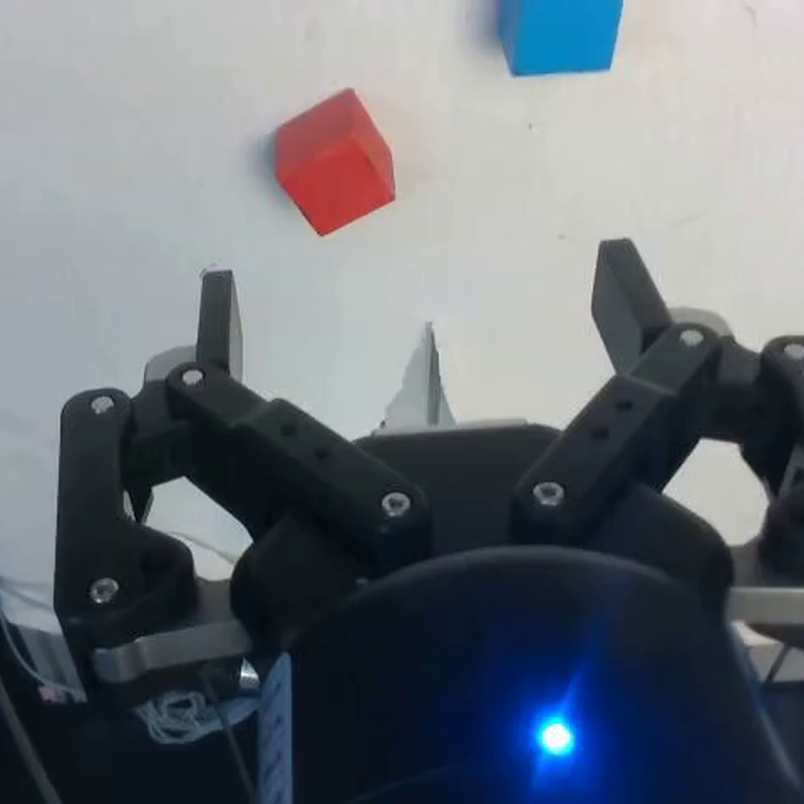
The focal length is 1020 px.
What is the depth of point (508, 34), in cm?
51.1
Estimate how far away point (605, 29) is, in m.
0.49
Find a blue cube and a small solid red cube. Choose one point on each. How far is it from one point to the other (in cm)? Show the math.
Blue cube: at (550, 34), depth ≈ 49.3 cm
Small solid red cube: at (334, 158), depth ≈ 53.5 cm
Difference in the image plane ≈ 11.2 cm
Depth difference = 53.5 − 49.3 = 4.2 cm
Total distance = √(difference in the image plane² + depth difference²) = √(11.2² + 4.2²) = 12.0 cm
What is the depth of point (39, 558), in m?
0.89
